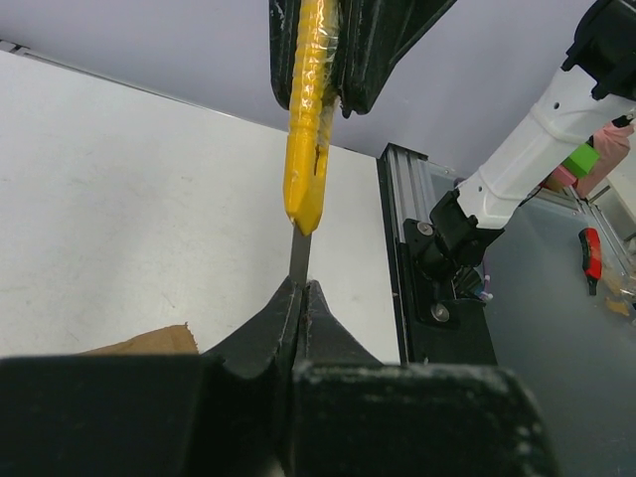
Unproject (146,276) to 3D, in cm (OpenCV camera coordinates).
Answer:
(-20.1, 4.0, 46.2)

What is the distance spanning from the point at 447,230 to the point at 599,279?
47.5 cm

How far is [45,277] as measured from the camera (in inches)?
16.61

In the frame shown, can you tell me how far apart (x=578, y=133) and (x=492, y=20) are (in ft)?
1.084

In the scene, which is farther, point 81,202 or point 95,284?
point 81,202

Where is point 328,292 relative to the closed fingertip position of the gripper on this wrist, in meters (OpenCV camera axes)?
(0.022, 0.051, 0.387)

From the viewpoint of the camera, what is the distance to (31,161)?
0.506 meters

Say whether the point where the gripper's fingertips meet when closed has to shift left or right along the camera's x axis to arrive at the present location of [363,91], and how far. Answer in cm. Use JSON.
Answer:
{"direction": "right", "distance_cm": 1.9}

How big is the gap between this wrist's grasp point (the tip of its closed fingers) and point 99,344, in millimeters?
343

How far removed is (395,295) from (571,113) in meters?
0.314

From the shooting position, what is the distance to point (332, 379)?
0.032m

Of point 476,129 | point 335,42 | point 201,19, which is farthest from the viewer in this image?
point 476,129

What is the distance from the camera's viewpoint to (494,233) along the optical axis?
50.2 cm

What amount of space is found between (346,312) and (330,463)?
50.5 centimetres

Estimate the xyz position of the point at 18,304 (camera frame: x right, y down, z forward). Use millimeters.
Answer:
(-305, 63, 396)

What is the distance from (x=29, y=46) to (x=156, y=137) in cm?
31.7

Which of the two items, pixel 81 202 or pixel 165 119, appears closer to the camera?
pixel 81 202

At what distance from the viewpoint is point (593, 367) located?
621mm

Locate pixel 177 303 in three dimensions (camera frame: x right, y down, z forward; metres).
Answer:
(-0.161, 0.071, 0.454)

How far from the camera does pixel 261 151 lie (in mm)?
672

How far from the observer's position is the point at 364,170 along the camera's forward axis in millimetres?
735

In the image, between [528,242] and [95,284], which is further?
[528,242]

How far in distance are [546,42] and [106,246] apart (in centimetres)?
73.3

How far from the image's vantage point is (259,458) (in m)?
0.063

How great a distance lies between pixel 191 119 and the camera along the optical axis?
0.663 meters

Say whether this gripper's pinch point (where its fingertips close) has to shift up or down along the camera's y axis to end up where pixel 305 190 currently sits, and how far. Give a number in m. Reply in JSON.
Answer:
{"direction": "up", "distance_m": 0.032}

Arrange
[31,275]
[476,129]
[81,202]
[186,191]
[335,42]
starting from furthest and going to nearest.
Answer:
[476,129] > [186,191] > [81,202] > [31,275] > [335,42]
